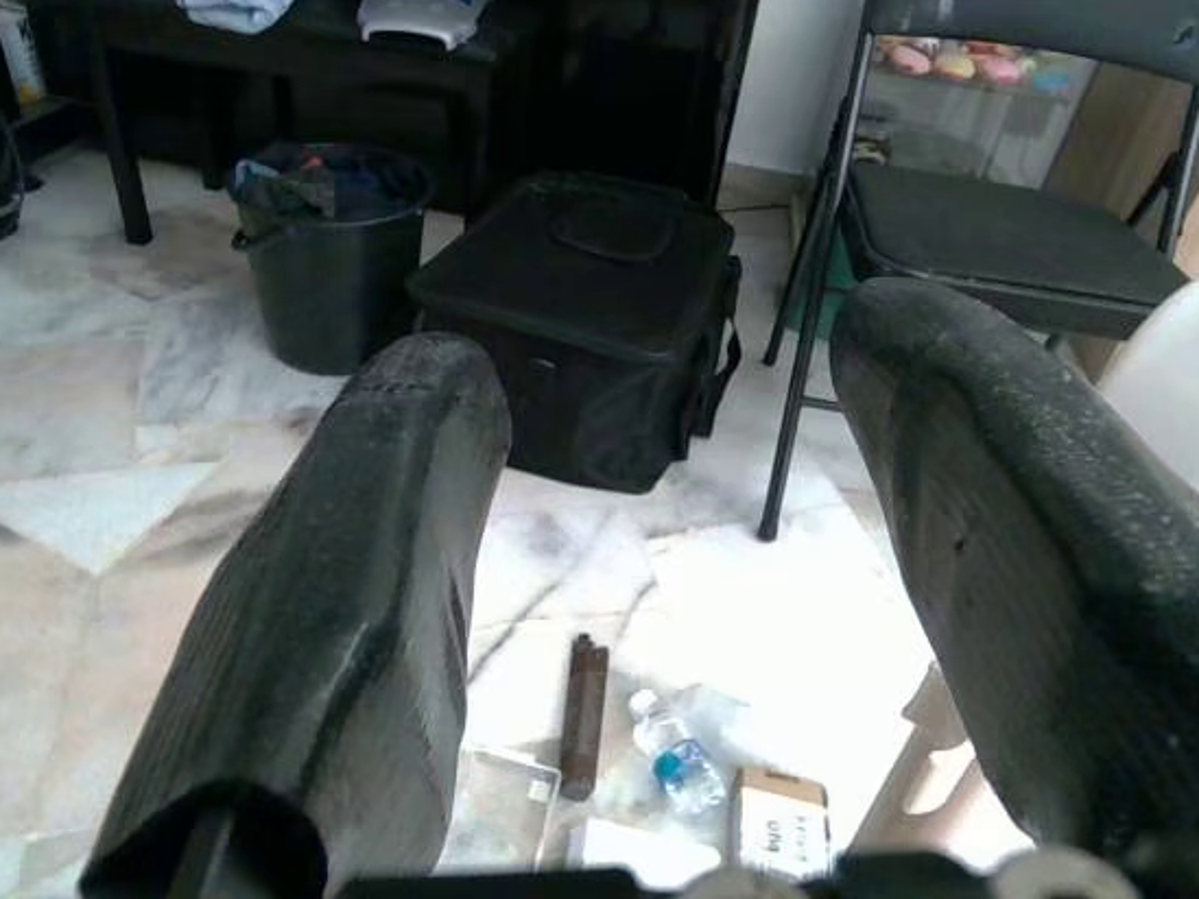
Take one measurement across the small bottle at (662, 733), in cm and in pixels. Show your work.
Physical span ≈ 12.5 cm
Edges: (637, 692), (708, 810)
Apparent span = sqrt((708 - 637)^2 + (810 - 692)^2) = 138 px
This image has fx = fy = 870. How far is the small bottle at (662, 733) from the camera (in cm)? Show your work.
Depth = focal length * physical span / apparent span = 870 * 12.5 / 138 = 78.8 cm
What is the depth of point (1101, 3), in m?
1.04
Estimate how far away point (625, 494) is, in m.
1.14
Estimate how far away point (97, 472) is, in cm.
106.3
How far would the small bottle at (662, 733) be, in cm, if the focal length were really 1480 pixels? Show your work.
Depth = focal length * physical span / apparent span = 1480 * 12.5 / 138 = 134.1 cm
